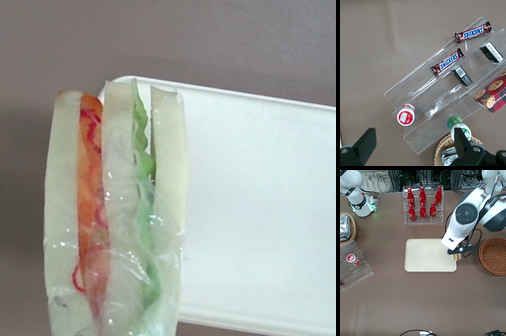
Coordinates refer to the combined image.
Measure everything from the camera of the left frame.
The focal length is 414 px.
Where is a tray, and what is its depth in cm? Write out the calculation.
Location: (322, 231)
Endpoints: (262, 334), (299, 102)
Size in pixels = √((299 − 262)² + (334 − 102)²) = 235 px
Real size ≈ 27.3 cm
Distance = focal length × real size / size in pixels = 414 × 27.3 / 235 = 48.1 cm
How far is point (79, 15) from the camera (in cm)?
39.4
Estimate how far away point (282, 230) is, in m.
0.455
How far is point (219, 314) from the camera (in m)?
0.496
